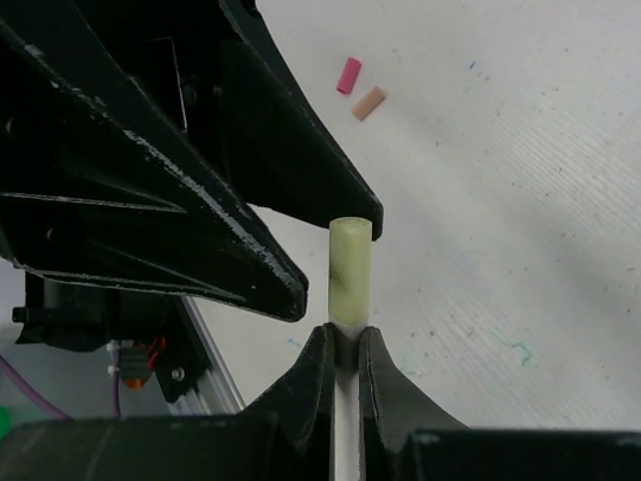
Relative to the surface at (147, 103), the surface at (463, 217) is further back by 0.226 meters.
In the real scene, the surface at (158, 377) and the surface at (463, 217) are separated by 0.370 meters, point to point.
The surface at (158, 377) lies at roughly 0.510 meters from the camera.
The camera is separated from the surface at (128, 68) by 0.145 meters.
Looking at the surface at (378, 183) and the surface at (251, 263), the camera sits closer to the surface at (251, 263).
